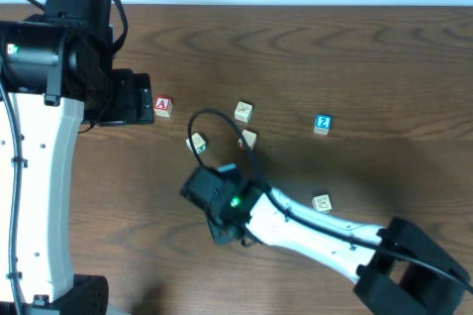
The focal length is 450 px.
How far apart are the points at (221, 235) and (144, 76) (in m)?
0.30
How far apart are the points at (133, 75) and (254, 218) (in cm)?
23.5
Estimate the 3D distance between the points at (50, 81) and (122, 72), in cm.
19.3
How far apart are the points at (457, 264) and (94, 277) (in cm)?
38.1
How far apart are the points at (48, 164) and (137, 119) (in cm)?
19.6
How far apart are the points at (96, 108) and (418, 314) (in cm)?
40.8
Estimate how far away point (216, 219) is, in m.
0.77
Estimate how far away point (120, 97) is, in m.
0.56
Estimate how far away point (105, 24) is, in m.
0.48
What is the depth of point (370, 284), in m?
0.44
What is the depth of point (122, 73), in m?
0.56
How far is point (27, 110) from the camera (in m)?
0.38
